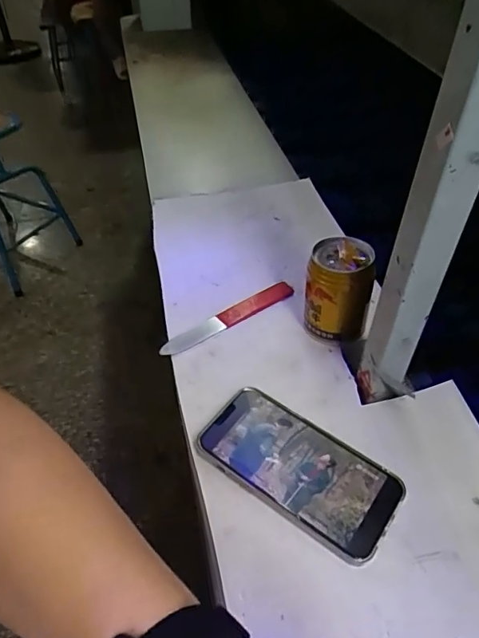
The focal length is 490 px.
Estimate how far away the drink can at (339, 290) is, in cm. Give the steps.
Edges: (348, 236), (327, 341)
True size across the line of sight ~ 10.6 cm
Size in the image = sqrt((348 - 327)**2 + (341 - 236)**2) = 107 px
Depth = focal length * true size / size in the image = 490 * 10.6 / 107 = 48.5 cm
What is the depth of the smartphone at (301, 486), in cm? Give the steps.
Edges: (215, 415), (386, 528)
True size across the line of sight ~ 17.0 cm
Size in the image = sqrt((386 - 215)**2 + (528 - 415)**2) = 205 px
Depth = focal length * true size / size in the image = 490 * 17.0 / 205 = 40.6 cm
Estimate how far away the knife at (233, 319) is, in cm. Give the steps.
Edges: (159, 354), (290, 286)
True size across the line of sight ~ 16.1 cm
Size in the image = sqrt((290 - 159)**2 + (354 - 286)**2) = 148 px
Depth = focal length * true size / size in the image = 490 * 16.1 / 148 = 53.3 cm
